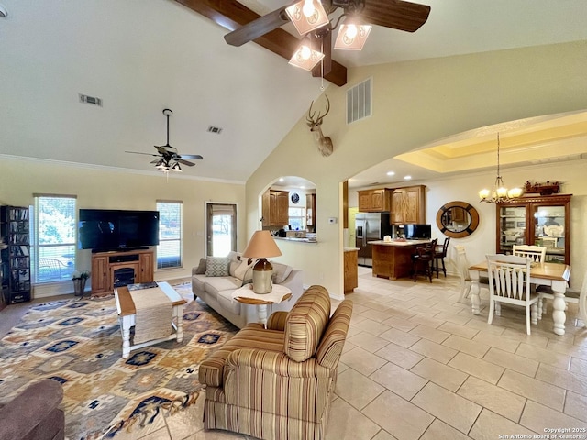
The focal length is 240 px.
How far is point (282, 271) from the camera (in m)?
3.344
